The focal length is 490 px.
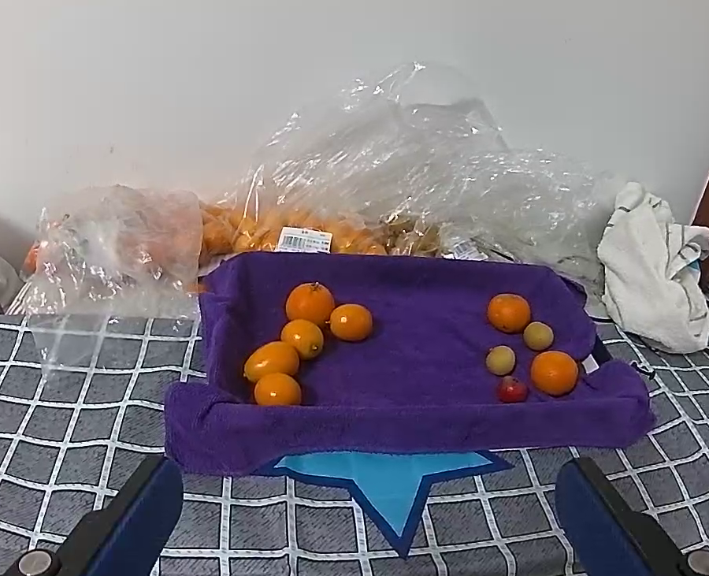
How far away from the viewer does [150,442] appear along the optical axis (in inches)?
12.07

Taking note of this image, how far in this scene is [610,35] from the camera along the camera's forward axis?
501 mm

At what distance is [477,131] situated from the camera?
55.1 centimetres

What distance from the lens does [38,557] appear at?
0.202 ft

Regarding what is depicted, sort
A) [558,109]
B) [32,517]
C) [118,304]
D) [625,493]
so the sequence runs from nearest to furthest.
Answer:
[32,517]
[625,493]
[118,304]
[558,109]

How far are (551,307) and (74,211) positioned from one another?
1.628 feet

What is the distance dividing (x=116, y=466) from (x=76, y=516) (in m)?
0.05

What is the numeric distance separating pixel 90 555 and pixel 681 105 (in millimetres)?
781

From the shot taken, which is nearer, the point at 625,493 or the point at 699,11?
the point at 625,493

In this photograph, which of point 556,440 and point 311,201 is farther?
point 311,201

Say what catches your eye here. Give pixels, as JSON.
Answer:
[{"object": "purple towel", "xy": [410, 395]}]

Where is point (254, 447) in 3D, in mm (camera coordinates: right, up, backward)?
(-65, -102, -298)

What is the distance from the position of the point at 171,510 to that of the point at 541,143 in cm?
61.1

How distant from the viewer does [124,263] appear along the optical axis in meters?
0.42

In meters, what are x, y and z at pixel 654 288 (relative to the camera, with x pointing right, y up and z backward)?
(0.312, 0.005, -0.438)

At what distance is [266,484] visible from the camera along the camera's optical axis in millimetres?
292

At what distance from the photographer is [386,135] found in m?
0.54

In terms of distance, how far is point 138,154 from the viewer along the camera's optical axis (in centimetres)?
53.3
